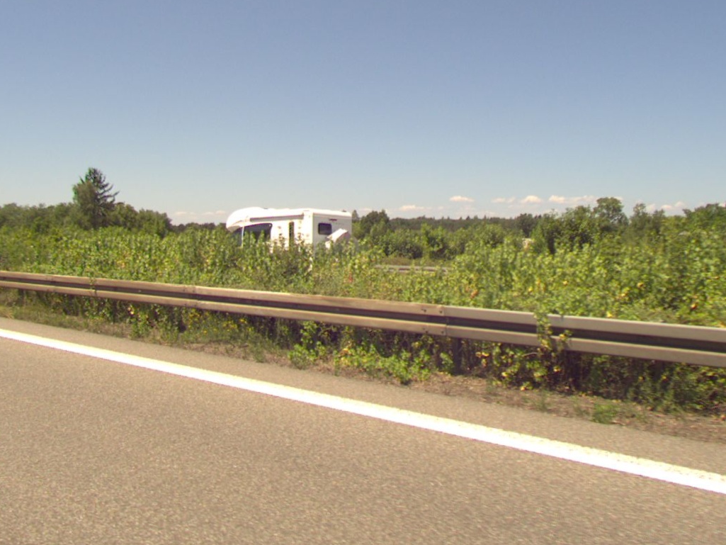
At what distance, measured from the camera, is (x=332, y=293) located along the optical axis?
8655 mm

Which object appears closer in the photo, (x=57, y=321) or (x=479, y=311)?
(x=479, y=311)

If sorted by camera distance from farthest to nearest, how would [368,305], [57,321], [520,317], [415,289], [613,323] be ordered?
[57,321] → [415,289] → [368,305] → [520,317] → [613,323]

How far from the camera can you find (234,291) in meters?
8.89

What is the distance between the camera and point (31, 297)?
14.0 m

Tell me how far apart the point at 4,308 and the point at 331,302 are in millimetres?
8741

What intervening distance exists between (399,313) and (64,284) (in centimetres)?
691

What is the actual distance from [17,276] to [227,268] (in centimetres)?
438

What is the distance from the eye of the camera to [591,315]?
614 centimetres

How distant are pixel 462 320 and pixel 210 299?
387cm

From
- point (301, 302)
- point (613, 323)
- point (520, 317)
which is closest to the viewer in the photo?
point (613, 323)

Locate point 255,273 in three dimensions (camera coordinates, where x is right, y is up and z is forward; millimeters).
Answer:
(-1664, 1, 10898)

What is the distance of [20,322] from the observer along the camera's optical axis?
38.4ft

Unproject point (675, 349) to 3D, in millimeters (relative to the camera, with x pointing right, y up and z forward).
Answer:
(2431, -570, 5630)

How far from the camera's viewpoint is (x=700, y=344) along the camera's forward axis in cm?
554

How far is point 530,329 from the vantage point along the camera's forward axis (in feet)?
20.9

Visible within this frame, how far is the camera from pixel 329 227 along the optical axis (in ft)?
82.9

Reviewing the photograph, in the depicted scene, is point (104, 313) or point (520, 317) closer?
point (520, 317)

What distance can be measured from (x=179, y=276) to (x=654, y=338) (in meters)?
7.92

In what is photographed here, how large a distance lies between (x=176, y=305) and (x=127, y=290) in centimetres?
131

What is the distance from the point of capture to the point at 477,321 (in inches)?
266

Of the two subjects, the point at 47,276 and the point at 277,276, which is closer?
the point at 277,276

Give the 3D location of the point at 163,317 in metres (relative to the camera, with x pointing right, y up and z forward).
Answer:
(-3.00, -0.66, 10.62)
